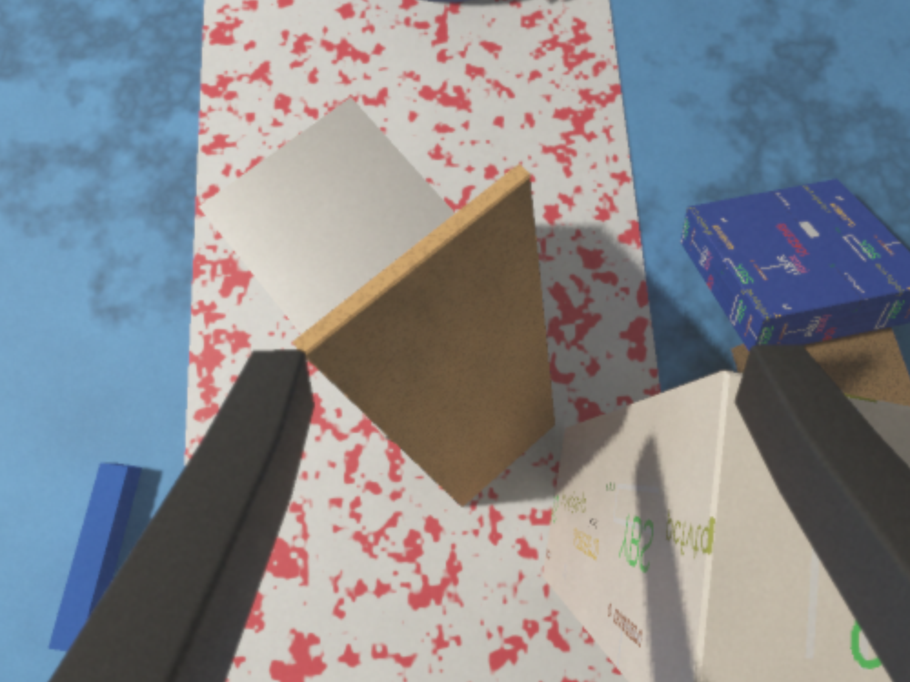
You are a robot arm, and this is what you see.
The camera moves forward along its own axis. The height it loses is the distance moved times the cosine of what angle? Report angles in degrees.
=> 11 deg
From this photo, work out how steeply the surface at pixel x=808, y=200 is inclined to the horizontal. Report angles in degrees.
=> 30 deg
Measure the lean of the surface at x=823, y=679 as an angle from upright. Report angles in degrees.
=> 90 deg
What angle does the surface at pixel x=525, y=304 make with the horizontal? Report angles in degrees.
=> 76 deg
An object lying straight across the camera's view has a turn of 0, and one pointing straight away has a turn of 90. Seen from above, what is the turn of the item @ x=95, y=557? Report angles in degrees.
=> 81 deg
